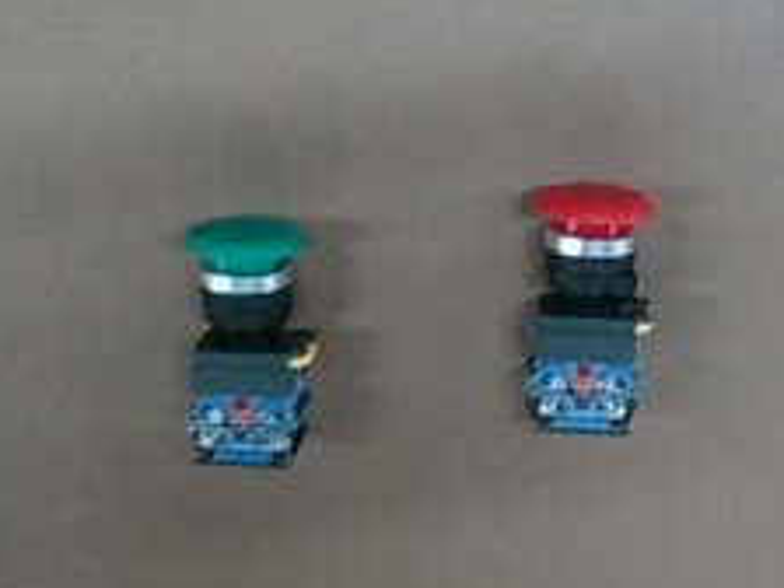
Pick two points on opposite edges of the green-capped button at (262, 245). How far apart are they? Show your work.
Actual size: about 3.7 cm
Edge pixels: (187, 245), (306, 245)
Size in pixels = 306 - 187 = 119 px
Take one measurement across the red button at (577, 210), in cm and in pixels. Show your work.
Actual size: about 3.8 cm
Edge pixels: (533, 210), (652, 210)
Size in pixels = 652 - 533 = 119 px
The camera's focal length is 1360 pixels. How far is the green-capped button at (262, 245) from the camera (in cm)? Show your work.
Depth = focal length * actual size / size in pixels = 1360 * 3.7 / 119 = 42.3 cm
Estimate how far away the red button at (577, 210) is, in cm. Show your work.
Depth = focal length * actual size / size in pixels = 1360 * 3.8 / 119 = 43.4 cm
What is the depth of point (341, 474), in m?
0.48
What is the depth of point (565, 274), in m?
0.44
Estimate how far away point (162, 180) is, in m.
0.45
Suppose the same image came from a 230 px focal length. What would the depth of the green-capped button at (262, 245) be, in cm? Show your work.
Depth = focal length * actual size / size in pixels = 230 * 3.7 / 119 = 7.2 cm
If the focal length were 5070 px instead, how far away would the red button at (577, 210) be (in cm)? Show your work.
Depth = focal length * actual size / size in pixels = 5070 * 3.8 / 119 = 161.9 cm
